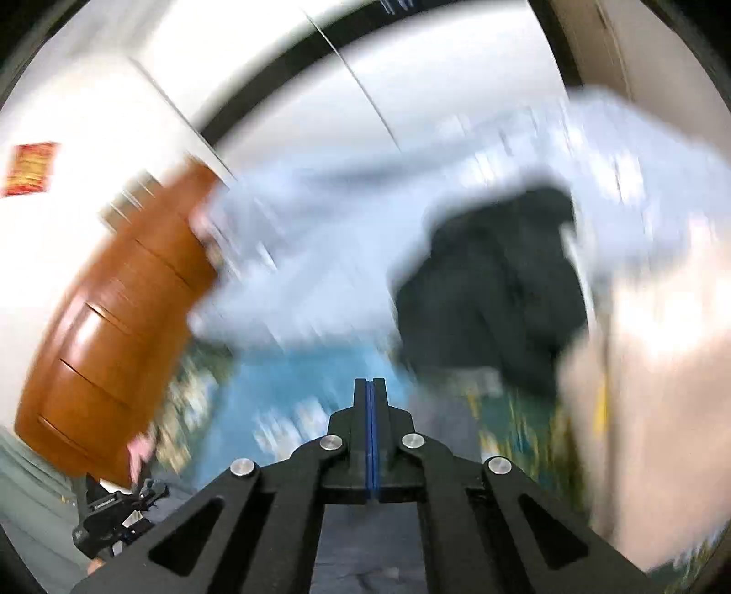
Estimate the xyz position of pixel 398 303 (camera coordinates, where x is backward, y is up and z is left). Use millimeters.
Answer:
(-456, 16, -55)

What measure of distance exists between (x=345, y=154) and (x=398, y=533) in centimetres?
98.4

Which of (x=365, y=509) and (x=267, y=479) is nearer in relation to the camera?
(x=267, y=479)

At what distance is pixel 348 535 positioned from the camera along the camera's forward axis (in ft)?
1.010

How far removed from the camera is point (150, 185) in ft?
3.378

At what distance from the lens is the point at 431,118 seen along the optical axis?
42.76 inches

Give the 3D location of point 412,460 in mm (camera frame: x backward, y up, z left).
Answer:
(-76, -45, -15)

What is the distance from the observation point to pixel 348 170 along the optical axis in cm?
80.4

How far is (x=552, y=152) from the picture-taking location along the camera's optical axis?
0.519 meters

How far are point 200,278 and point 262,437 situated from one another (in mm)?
891

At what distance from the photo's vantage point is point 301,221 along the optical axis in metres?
0.832

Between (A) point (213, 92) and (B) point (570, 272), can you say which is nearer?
(B) point (570, 272)

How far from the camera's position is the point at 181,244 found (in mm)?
1039

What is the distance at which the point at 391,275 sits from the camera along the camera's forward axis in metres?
0.535

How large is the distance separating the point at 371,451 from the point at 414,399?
0.340 metres

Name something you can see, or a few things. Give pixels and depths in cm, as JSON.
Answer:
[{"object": "pale garment", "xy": [329, 256], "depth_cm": 65.9}]

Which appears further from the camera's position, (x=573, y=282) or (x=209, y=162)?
(x=209, y=162)

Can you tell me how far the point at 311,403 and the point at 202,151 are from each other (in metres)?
1.720
